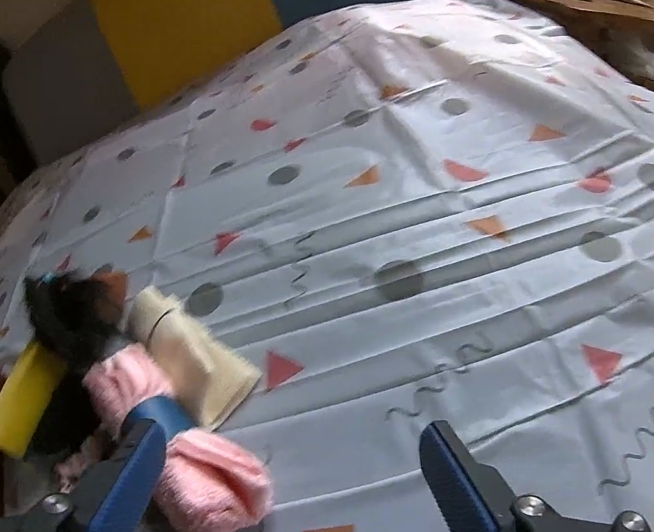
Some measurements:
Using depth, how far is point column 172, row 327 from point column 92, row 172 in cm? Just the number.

43.6

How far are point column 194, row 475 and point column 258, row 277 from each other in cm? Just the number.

15.2

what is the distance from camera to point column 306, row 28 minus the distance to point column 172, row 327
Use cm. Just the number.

38.5

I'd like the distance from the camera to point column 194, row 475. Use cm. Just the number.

14.5

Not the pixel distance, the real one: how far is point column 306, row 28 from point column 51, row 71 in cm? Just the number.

66.5

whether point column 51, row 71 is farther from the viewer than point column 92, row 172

yes

